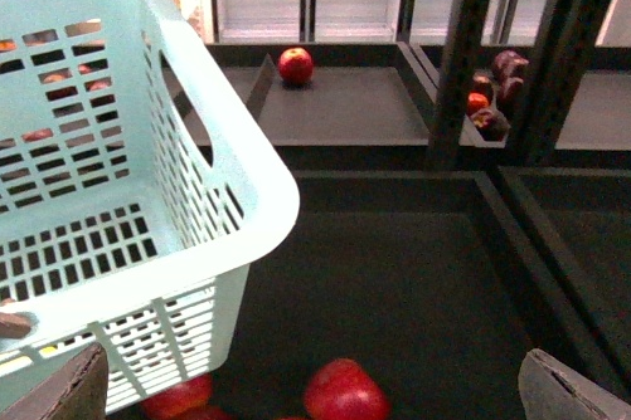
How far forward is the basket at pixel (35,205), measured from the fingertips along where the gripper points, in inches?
Roughly 13.0 inches ahead of the tips.

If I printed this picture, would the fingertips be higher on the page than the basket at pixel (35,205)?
No.

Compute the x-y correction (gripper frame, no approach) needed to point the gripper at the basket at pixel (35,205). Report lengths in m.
Shift 0.220 metres to the left and 0.117 metres down.

